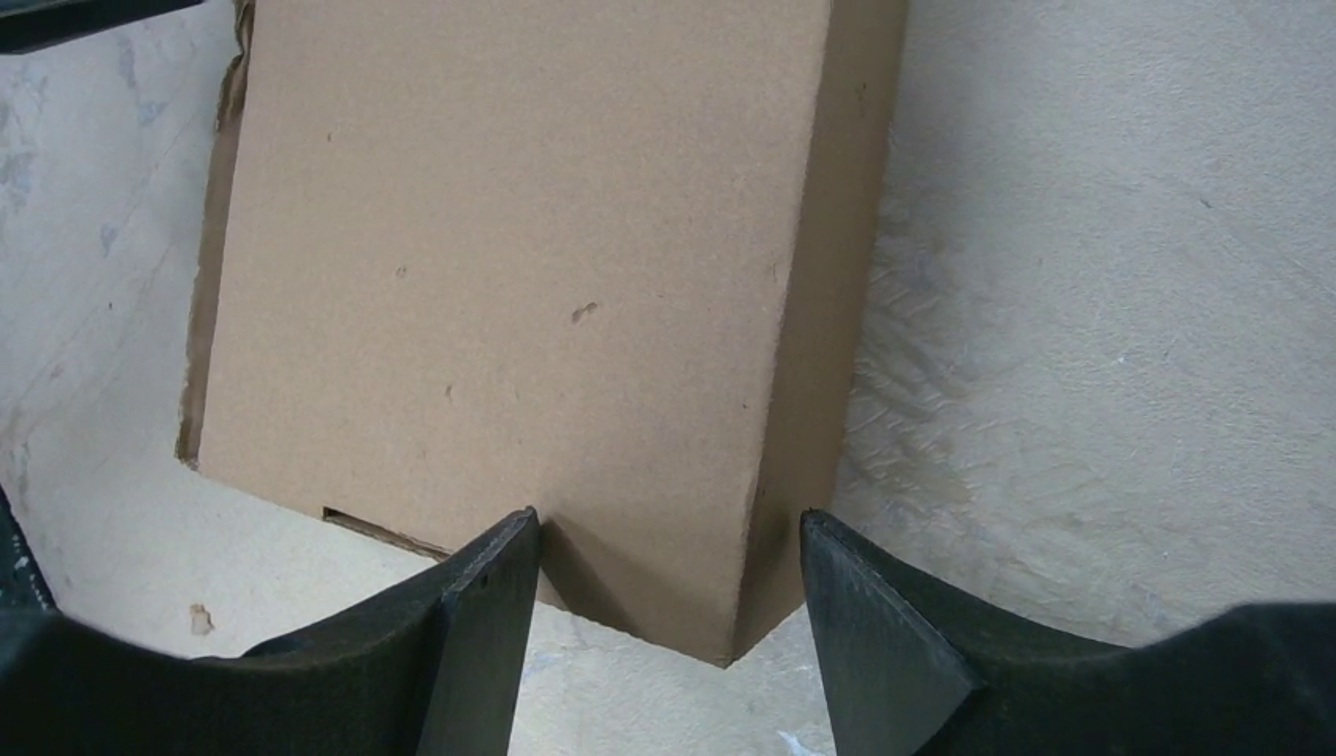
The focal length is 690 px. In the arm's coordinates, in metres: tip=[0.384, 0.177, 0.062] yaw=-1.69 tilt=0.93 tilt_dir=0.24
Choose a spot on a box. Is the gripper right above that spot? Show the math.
Box: pixel (536, 248)
Going straight down, the gripper lands at: (672, 508)
Offset right in the picture ~ -0.028 m
Offset up in the picture ~ 0.058 m
Picture right, in the arm's axes = (cos(yaw), sin(yaw)) = (cos(-1.69), sin(-1.69)) = (-0.119, -0.993)
Picture up, in the arm's axes = (-sin(yaw), cos(yaw)) = (0.993, -0.119)
Move = offset right * picture right + offset up * picture up = -0.028 * (-0.119, -0.993) + 0.058 * (0.993, -0.119) = (0.061, 0.021) m
Target = tip + move = (0.384, 0.177) + (0.061, 0.021) = (0.445, 0.198) m
Distance to move = sqrt(0.061**2 + 0.021**2) = 0.065 m
Lined up (within 0.02 m)? 0.065 >= 0.02, so no
